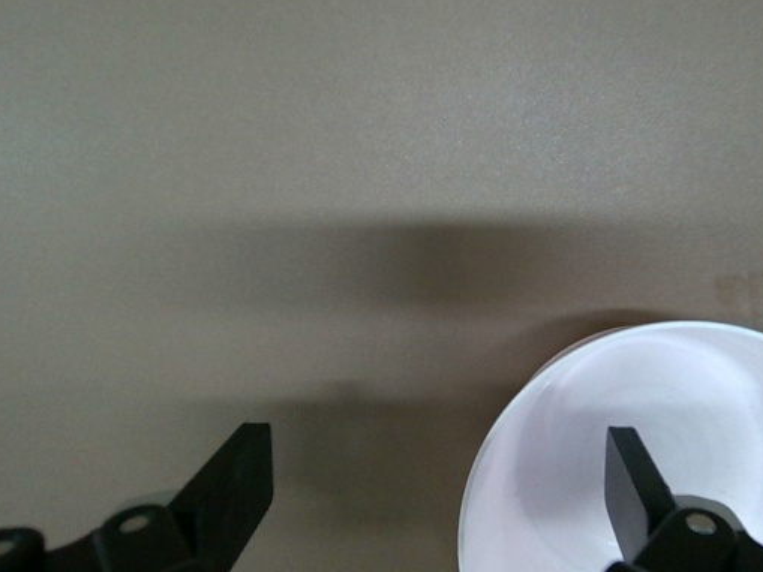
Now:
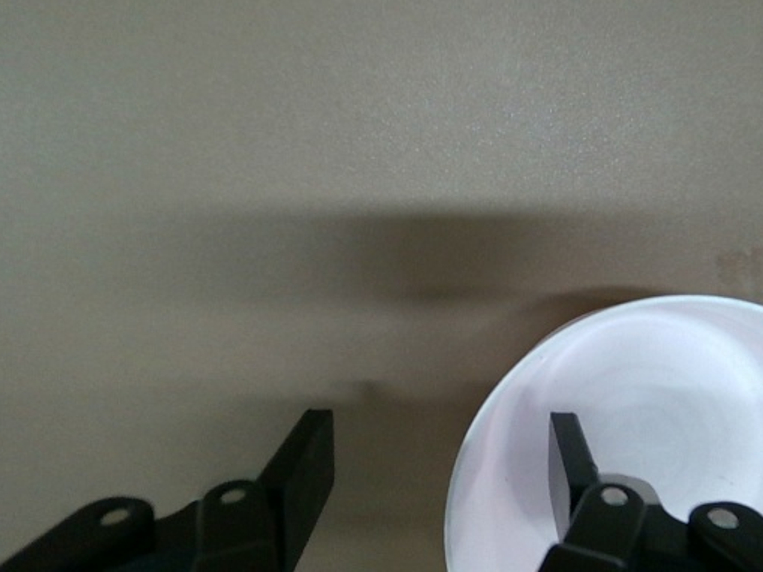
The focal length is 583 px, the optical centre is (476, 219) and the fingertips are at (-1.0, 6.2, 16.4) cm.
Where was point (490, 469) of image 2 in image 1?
[500, 480]
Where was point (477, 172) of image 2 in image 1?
[483, 186]
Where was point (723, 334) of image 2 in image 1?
[723, 356]
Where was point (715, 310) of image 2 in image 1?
[717, 335]
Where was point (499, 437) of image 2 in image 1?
[509, 451]
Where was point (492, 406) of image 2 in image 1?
[504, 421]
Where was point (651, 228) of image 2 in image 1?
[652, 252]
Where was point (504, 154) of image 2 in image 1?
[509, 166]
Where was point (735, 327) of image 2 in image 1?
[735, 350]
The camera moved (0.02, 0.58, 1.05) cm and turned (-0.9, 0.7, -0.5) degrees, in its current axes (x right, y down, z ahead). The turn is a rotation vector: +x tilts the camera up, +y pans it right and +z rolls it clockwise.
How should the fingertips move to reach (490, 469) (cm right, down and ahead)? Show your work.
Same point in image 1: (500, 480)
Lens distortion: small
Without the rotation = (500, 480) rotated by (0.9, -0.7, 0.5) degrees = (491, 469)
Parallax in x = 491 - 490 = 1 px, too small to triangulate
Depth by eye ~ 18.0 cm
Right of the camera = (x - centre x) * depth / focal length = (490 - 476) * 18.0 / 583 = 0.4 cm
Down from the camera = (y - centre y) * depth / focal length = (469 - 219) * 18.0 / 583 = 7.7 cm
From the fingertips = (right, down, depth) - fingertips = (0.4, 7.7, 18.0) - (-1.0, 6.2, 16.4) = (1.4, 1.5, 1.6) cm
Between the fingers? maybe
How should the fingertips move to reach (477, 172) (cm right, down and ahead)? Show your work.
Same point in image 1: (483, 186)
Lens distortion: small
Without the rotation = (483, 186) rotated by (0.9, -0.7, 0.5) degrees = (476, 177)
Parallax in y = 177 - 172 = 5 px, too small to triangulate
Depth by eye ~ 18.4 cm
Right of the camera = (x - centre x) * depth / focal length = (477 - 476) * 18.4 / 583 = 0.0 cm
Down from the camera = (y - centre y) * depth / focal length = (172 - 219) * 18.4 / 583 = -1.5 cm
From the fingertips = (right, down, depth) - fingertips = (0.0, -1.5, 18.4) - (-1.0, 6.2, 16.4) = (1.0, -7.7, 2.0) cm
Between the fingers? no
